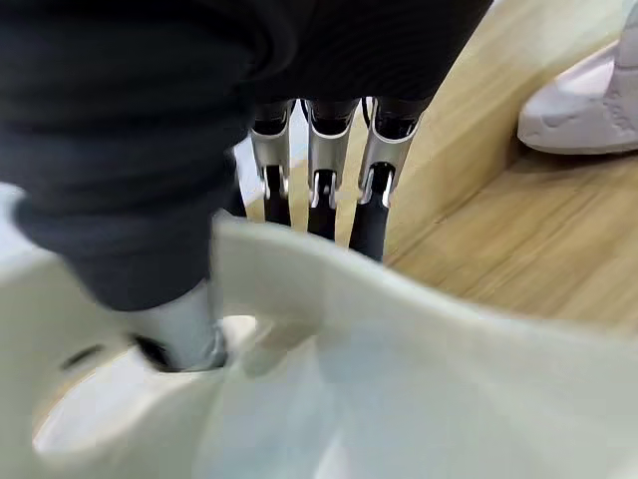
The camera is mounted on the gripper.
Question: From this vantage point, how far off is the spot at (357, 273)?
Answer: about 10.5 cm

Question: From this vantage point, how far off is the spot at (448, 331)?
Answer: about 10.7 cm

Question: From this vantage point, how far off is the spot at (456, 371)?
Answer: about 10.3 cm

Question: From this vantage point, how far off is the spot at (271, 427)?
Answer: about 12.5 cm

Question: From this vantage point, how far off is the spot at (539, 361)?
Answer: about 9.5 cm

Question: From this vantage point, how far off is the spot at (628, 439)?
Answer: about 7.6 cm

